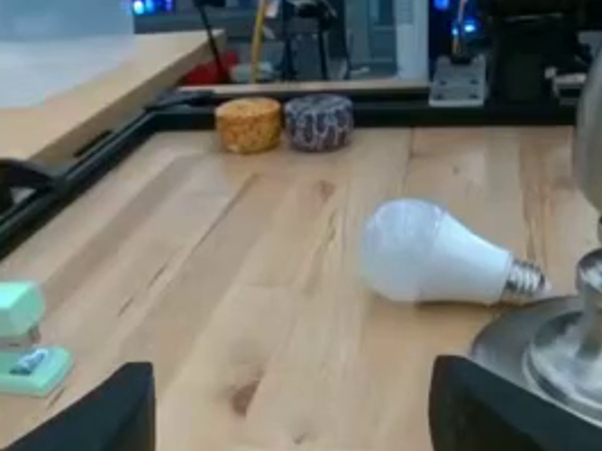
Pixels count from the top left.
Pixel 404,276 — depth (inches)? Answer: 15.8 in
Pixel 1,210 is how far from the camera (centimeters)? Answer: 59.9 cm
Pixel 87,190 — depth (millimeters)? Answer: 647 mm
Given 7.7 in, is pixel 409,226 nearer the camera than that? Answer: no
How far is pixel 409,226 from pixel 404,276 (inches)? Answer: 1.1 in
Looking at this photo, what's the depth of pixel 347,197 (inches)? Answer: 23.1 in
